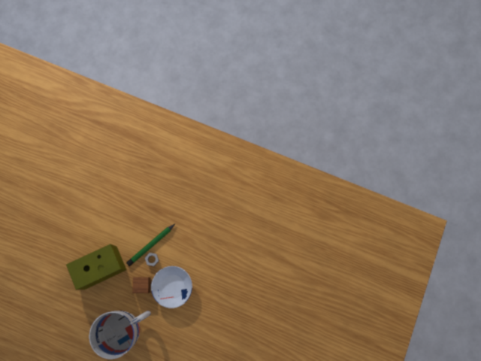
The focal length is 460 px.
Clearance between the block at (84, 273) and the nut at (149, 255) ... 46 millimeters
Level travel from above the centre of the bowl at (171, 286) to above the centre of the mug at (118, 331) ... 138 millimeters
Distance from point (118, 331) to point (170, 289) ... 136 millimeters
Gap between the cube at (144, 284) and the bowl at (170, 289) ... 6 millimeters
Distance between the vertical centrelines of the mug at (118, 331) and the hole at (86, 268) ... 140 millimeters
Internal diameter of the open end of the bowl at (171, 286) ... 83 millimeters
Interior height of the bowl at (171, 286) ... 21 millimeters
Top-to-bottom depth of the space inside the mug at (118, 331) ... 86 millimeters
